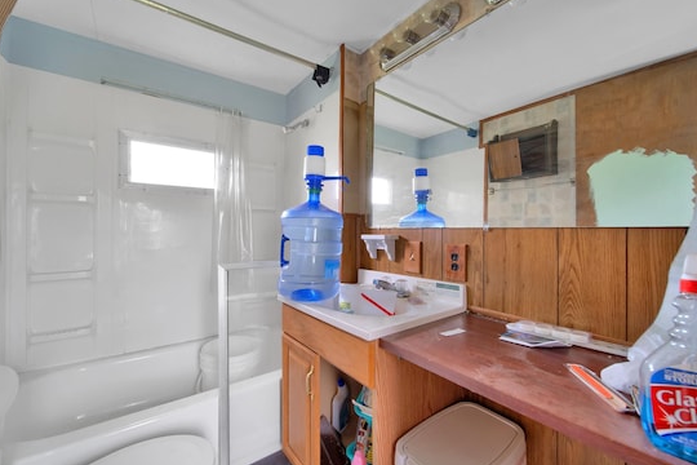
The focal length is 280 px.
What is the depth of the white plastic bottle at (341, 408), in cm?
132.4
